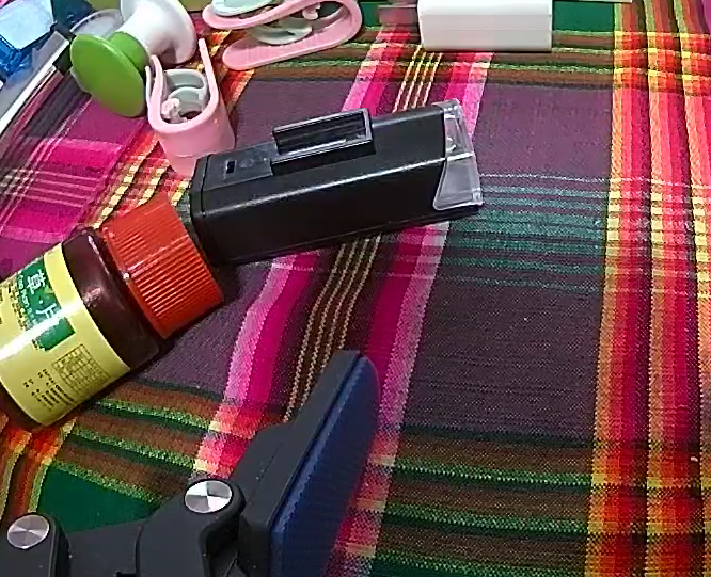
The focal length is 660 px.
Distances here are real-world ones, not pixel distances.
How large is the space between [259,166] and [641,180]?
0.091m

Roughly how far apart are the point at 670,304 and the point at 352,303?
68mm

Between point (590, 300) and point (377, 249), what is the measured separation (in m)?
0.050

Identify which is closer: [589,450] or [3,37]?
[589,450]

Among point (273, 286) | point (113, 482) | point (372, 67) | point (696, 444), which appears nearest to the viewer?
point (696, 444)

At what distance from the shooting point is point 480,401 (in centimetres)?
12.5

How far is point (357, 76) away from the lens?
0.627 feet

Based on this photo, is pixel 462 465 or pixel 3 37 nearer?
pixel 462 465

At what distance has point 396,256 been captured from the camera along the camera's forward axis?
5.87 inches

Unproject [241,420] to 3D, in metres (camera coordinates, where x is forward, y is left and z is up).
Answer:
(0.134, 0.024, -0.027)

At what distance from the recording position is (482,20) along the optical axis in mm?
175

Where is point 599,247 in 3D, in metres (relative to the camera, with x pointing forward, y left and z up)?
(0.138, -0.054, 0.009)

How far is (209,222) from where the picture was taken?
14.5 centimetres

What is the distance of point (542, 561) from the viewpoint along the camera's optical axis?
0.342ft

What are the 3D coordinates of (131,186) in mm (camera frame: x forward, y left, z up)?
(184, 67, 27)

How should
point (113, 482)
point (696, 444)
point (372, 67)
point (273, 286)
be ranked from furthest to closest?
1. point (372, 67)
2. point (273, 286)
3. point (113, 482)
4. point (696, 444)

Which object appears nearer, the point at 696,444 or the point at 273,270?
the point at 696,444

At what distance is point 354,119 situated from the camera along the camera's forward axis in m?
0.147

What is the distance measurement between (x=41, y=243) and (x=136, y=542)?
122 mm

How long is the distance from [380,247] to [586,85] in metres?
0.077

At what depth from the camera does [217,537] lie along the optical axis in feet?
0.262

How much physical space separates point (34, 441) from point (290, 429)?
3.16 inches

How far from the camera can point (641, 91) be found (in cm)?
16.3
